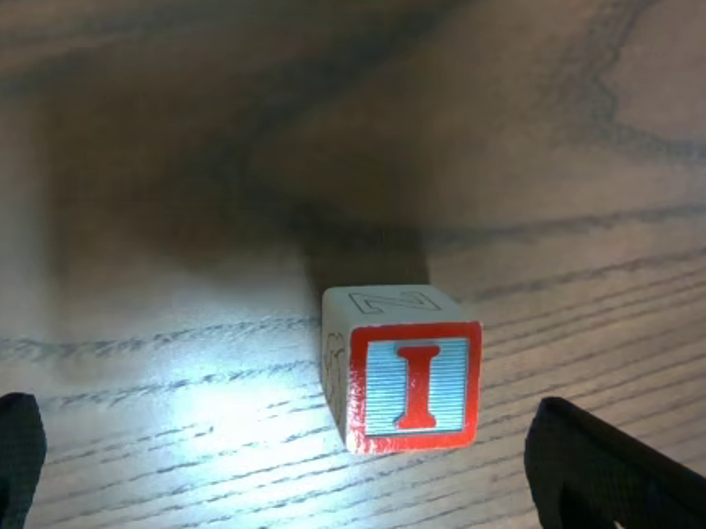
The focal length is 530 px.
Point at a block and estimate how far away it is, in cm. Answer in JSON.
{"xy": [400, 341], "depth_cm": 10.9}
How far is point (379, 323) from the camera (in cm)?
10.9
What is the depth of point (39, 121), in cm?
12.3
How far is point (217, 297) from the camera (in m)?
0.14
